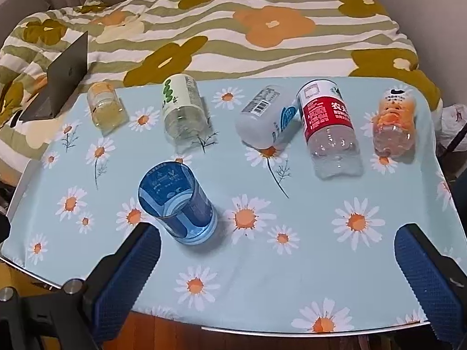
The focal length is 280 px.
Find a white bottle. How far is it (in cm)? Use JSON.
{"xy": [326, 121], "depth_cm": 33.8}
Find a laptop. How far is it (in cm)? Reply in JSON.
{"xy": [65, 72], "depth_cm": 75.8}
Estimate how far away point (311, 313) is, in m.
0.255
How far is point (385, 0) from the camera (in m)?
1.234
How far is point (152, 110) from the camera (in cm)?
45.8
